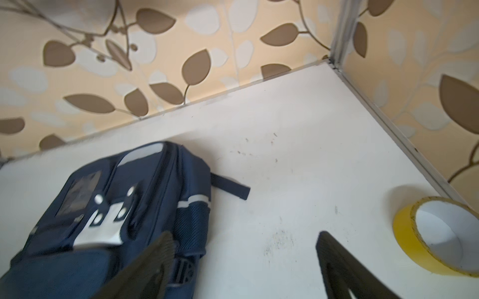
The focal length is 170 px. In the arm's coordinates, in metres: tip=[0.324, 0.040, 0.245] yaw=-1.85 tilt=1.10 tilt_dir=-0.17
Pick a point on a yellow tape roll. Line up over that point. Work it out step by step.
Yellow tape roll: pixel (426, 260)
Going straight down, the gripper lands at: (271, 266)
Gap right in the picture ≈ 0.211 m
Gap up in the picture ≈ 0.004 m
Picture right, in the arm's axes = (cos(yaw), sin(yaw)) = (cos(-1.85), sin(-1.85)) = (-0.276, -0.961)
Picture up, in the arm's axes = (-sin(yaw), cos(yaw)) = (0.961, -0.276)
Move = gap right × picture right + gap up × picture up = 0.211 × (-0.276, -0.961) + 0.004 × (0.961, -0.276) = (-0.054, -0.204) m
Target = tip + move = (0.324, 0.040) + (-0.054, -0.204) = (0.270, -0.164) m
Distance to move = √((-0.054)² + (-0.204)²) = 0.211 m
Lined up before the move (within 0.02 m)? 0.211 ≥ 0.02, so no
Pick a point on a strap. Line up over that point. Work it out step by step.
Strap: pixel (240, 190)
Going straight down, the gripper lands at: (271, 266)
Gap right in the picture ≈ -0.055 m
Gap up in the picture ≈ 0.129 m
Picture right, in the arm's axes = (cos(yaw), sin(yaw)) = (cos(-1.85), sin(-1.85)) = (-0.276, -0.961)
Picture up, in the arm's axes = (-sin(yaw), cos(yaw)) = (0.961, -0.276)
Move = gap right × picture right + gap up × picture up = -0.055 × (-0.276, -0.961) + 0.129 × (0.961, -0.276) = (0.139, 0.017) m
Target = tip + move = (0.324, 0.040) + (0.139, 0.017) = (0.463, 0.057) m
Distance to move = √(0.139² + 0.017²) = 0.140 m
Lined up before the move (within 0.02 m)? 0.140 ≥ 0.02, so no
